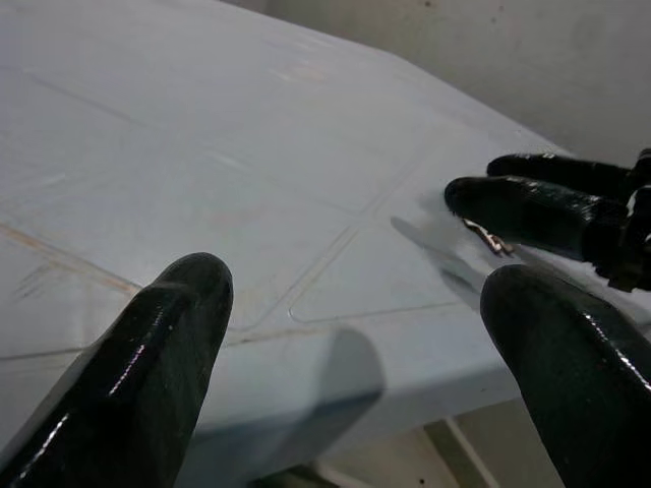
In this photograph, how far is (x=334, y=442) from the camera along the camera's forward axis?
0.14m

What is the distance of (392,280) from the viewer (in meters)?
0.19

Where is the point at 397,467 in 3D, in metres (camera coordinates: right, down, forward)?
(0.146, 0.485, 0.876)

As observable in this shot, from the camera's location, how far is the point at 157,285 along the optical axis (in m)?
0.08

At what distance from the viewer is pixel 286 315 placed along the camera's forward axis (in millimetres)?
146

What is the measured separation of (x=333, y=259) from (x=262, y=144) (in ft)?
0.37

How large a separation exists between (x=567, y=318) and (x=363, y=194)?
7.17 inches

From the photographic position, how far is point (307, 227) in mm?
198

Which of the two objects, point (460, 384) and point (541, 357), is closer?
point (541, 357)

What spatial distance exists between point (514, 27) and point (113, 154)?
0.93 metres

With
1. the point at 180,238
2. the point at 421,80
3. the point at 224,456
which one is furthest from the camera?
the point at 421,80

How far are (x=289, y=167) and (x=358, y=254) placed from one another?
0.266 feet

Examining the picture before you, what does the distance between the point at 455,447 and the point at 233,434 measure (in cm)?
92.3

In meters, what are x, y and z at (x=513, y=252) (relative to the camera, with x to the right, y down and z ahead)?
(0.112, 0.006, 0.248)

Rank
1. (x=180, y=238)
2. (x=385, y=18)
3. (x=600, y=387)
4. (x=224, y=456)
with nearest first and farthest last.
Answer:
(x=600, y=387) → (x=224, y=456) → (x=180, y=238) → (x=385, y=18)

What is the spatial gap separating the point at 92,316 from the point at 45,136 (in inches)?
4.50

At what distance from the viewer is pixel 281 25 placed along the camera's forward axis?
0.74 m

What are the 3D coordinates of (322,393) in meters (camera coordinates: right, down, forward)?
(-0.002, 0.046, 0.125)

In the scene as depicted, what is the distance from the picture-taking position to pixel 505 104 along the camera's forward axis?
34.35 inches

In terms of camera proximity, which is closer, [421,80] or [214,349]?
[214,349]

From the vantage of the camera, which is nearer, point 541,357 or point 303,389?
point 541,357

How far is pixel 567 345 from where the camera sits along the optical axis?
0.07 m

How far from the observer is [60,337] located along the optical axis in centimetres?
11.0
